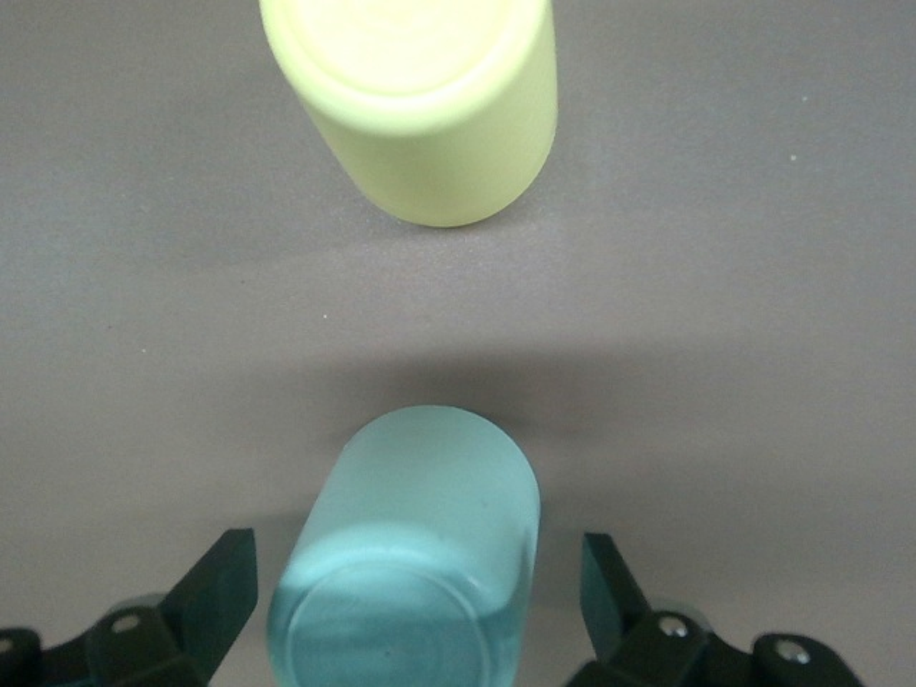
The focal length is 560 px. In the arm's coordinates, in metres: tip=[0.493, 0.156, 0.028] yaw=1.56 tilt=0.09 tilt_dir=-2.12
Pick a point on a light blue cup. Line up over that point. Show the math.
Light blue cup: pixel (402, 593)
Going straight down, the gripper lands at: (425, 547)
Gap right in the image ≈ 0.003 m
Gap up in the image ≈ 0.012 m (measured in the arm's xy plane; from this camera angle, the point appears below the landing spot)
Image right, in the arm's axes = (cos(yaw), sin(yaw)) = (cos(1.56), sin(1.56)) = (0.011, 1.000)
Image up, in the arm's axes = (-sin(yaw), cos(yaw)) = (-1.000, 0.011)
Move = gap right · image right + gap up · image up = 0.003 · (0.011, 1.000) + 0.012 · (-1.000, 0.011) = (-0.012, 0.003) m
Target = tip + move = (0.493, 0.156) + (-0.012, 0.003) = (0.481, 0.159) m
Length of the move = √((-0.012)² + 0.003²) = 0.012 m
Lined up before the move (within 0.02 m)? 0.012 < 0.02, so yes
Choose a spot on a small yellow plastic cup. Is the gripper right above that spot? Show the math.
Small yellow plastic cup: pixel (427, 93)
Going straight down, the gripper lands at: (425, 547)
Gap right in the image ≈ 0.009 m
Gap up in the image ≈ 0.112 m
Image right, in the arm's axes = (cos(yaw), sin(yaw)) = (cos(1.56), sin(1.56)) = (0.011, 1.000)
Image up, in the arm's axes = (-sin(yaw), cos(yaw)) = (-1.000, 0.011)
Move = gap right · image right + gap up · image up = 0.009 · (0.011, 1.000) + 0.112 · (-1.000, 0.011) = (-0.112, 0.010) m
Target = tip + move = (0.493, 0.156) + (-0.112, 0.010) = (0.381, 0.166) m
Length of the move = √((-0.112)² + 0.010²) = 0.112 m
Lined up (within 0.02 m)? 0.112 ≥ 0.02, so no
